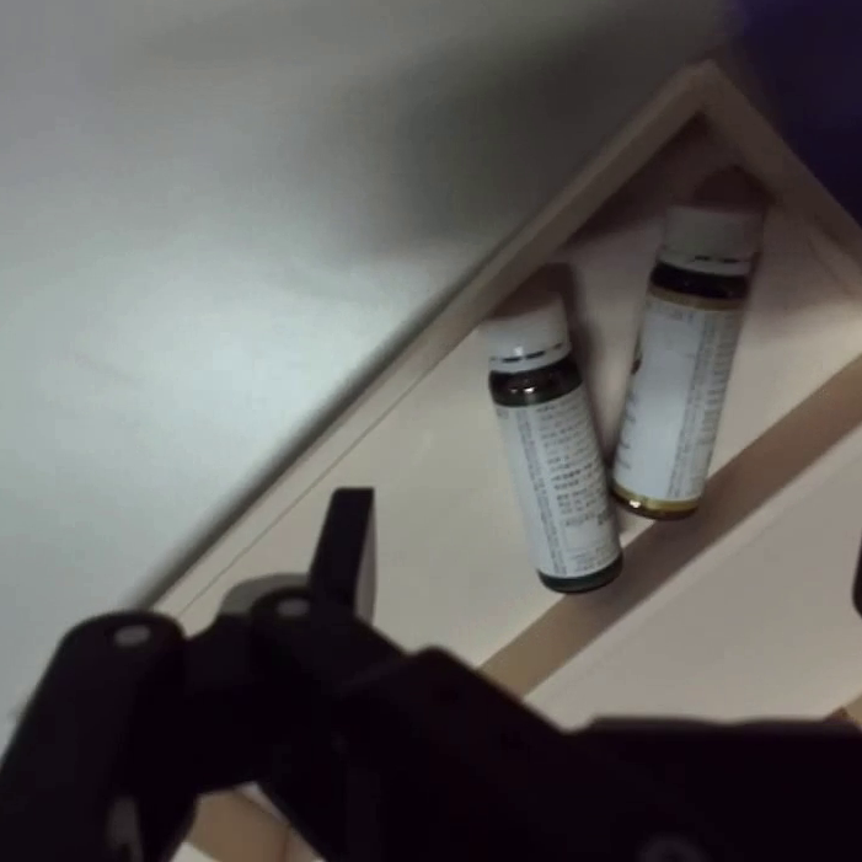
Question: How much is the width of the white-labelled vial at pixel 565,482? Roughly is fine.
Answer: 2 centimetres wide.

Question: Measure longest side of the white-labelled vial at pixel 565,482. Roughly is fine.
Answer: I'd guess 7 centimetres.

